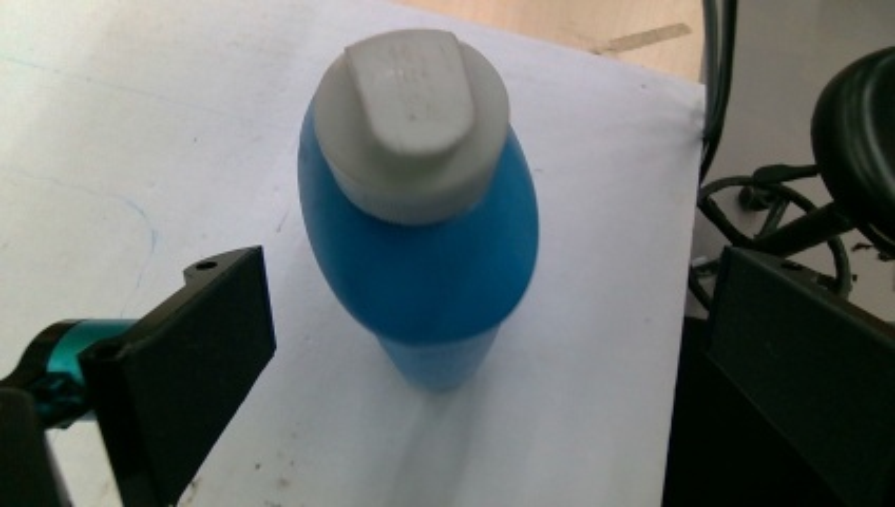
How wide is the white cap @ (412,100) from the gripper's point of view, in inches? 1.2
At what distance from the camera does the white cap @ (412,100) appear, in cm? 6.6
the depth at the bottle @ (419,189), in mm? 70
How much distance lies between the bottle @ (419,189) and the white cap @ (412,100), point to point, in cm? 1.3
